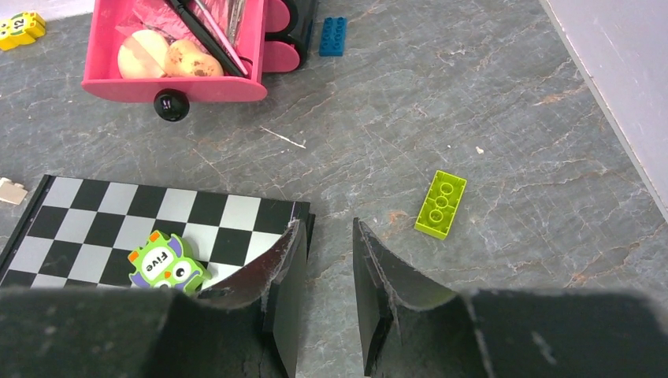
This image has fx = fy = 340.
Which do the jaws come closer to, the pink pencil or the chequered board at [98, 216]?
the pink pencil
